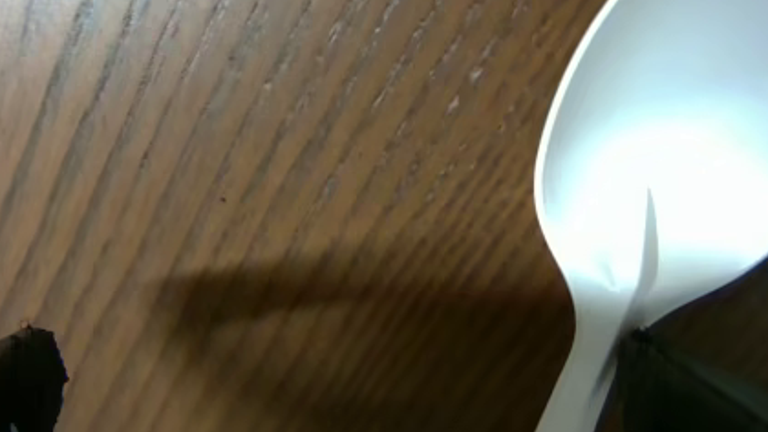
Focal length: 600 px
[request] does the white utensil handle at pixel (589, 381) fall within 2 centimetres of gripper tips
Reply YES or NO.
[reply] NO
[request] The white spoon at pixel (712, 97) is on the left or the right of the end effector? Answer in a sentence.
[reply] Measured against the claw, the white spoon at pixel (712, 97) lies right.
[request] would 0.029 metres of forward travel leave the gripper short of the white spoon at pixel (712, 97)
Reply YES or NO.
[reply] NO
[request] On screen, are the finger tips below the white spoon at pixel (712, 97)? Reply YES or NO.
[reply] YES.
